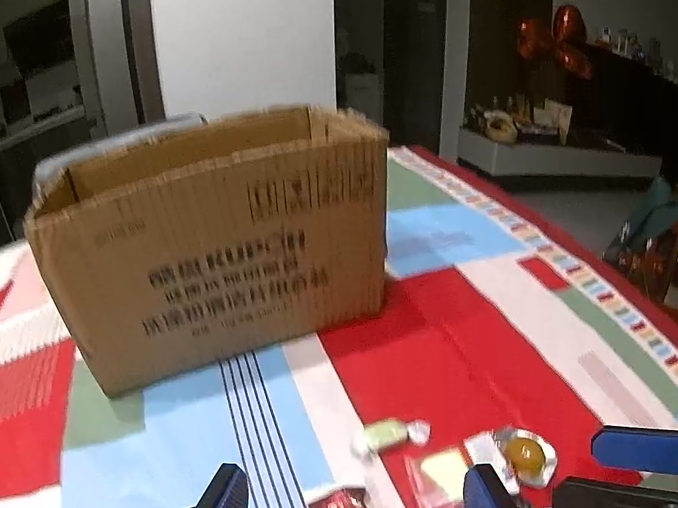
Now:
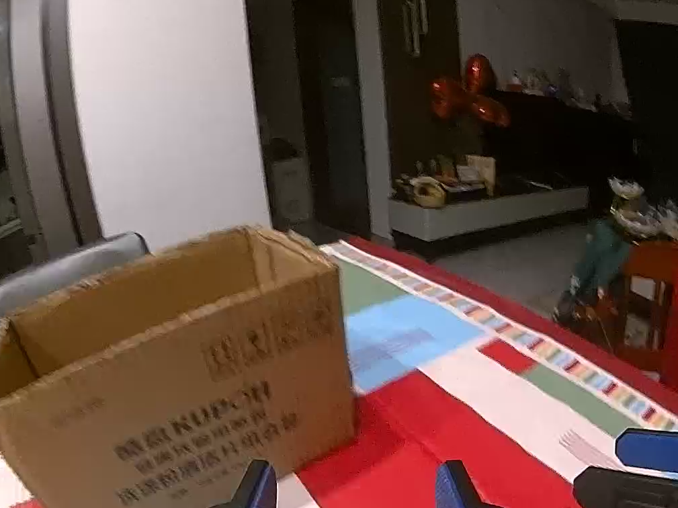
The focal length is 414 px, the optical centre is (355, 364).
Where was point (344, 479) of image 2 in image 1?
[361, 346]
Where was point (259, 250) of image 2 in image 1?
[316, 128]
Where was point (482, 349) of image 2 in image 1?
[520, 261]
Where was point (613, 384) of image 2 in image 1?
[642, 323]
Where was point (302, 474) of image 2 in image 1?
[322, 335]
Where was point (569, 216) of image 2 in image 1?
[639, 182]
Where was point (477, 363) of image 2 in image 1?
[512, 273]
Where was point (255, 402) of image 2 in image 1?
[288, 250]
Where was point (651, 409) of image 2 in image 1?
[675, 357]
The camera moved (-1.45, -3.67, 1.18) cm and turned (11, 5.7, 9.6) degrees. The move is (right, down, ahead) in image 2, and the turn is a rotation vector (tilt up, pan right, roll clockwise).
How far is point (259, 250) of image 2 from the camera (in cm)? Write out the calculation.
Same point in image 1: (316, 128)
Lens distortion: too large to triangulate
Estimated depth ≈ 34.0 cm
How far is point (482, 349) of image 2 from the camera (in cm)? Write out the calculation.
Same point in image 1: (520, 261)
Lens distortion: too large to triangulate
Estimated depth ≈ 42.0 cm
